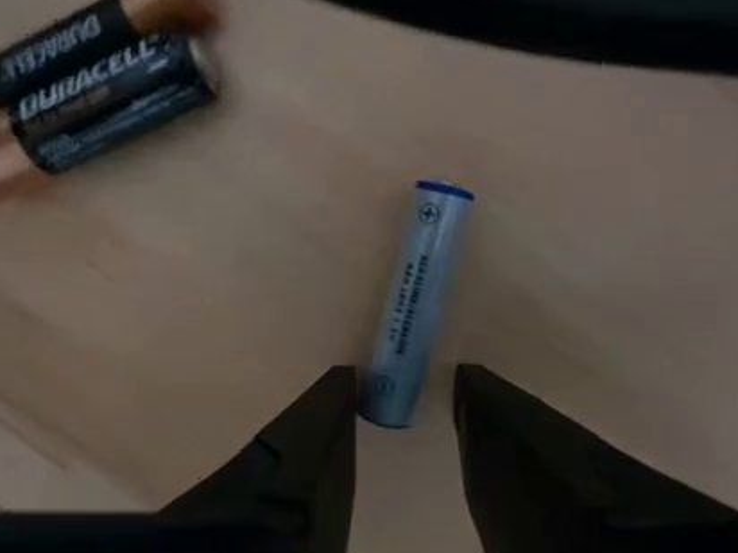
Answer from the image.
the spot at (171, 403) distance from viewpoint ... 0.107 m
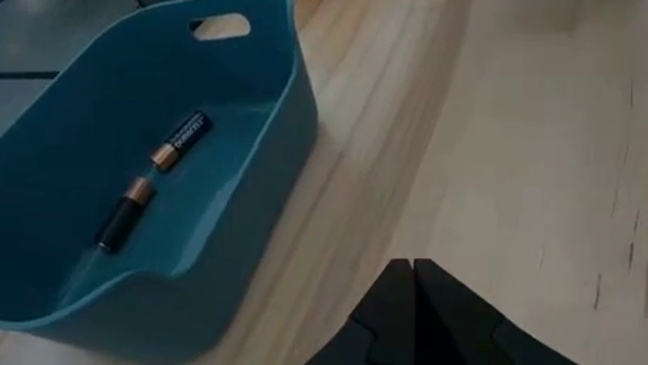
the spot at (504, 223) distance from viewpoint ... 0.203 m
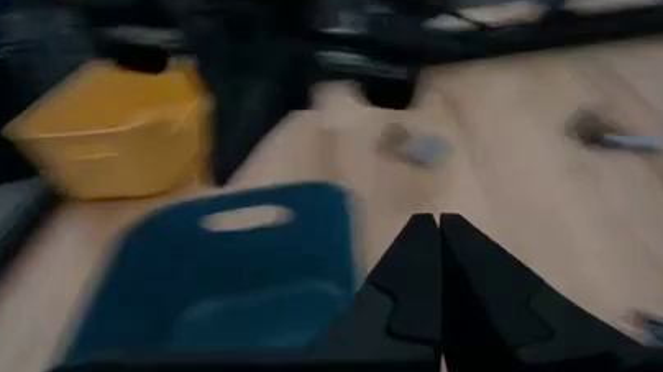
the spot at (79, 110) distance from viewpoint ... 0.547 m
